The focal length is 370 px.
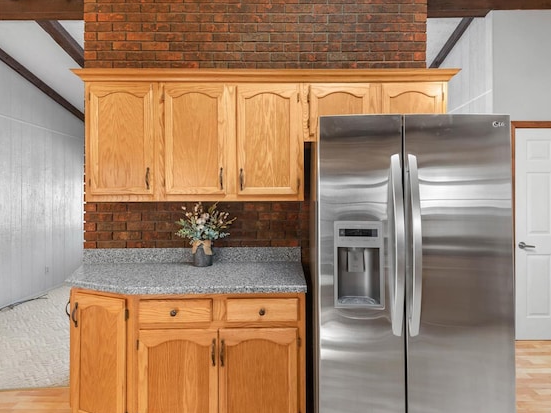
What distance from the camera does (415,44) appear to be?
8.96ft

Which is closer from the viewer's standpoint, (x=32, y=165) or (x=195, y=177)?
(x=195, y=177)

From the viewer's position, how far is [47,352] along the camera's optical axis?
11.1ft

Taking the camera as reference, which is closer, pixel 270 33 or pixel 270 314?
pixel 270 314

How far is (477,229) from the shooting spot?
5.65ft

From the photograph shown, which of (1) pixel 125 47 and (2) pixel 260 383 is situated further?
(1) pixel 125 47

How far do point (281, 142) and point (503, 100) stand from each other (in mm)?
2503

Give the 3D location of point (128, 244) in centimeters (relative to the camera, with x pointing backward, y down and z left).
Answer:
(-273, 28, 106)

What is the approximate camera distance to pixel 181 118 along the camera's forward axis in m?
2.44

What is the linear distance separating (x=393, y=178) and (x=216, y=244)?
1460 mm

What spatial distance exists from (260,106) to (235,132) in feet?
0.77

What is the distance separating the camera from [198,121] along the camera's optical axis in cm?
245

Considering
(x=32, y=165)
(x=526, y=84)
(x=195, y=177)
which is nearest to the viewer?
(x=195, y=177)

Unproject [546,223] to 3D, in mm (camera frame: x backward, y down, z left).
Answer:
(-3515, 164, -2607)

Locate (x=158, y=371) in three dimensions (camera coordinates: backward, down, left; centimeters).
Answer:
(-203, 89, 63)

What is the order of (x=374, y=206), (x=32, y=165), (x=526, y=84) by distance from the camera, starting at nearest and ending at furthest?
(x=374, y=206)
(x=526, y=84)
(x=32, y=165)

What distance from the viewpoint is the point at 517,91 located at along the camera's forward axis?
3.52 m

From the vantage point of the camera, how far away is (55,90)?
5952mm

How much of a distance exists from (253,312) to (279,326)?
0.16 m

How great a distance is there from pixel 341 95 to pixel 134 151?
1397 millimetres

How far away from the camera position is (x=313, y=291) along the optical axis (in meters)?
2.09

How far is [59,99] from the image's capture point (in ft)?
20.0

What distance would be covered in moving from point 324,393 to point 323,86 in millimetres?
1809
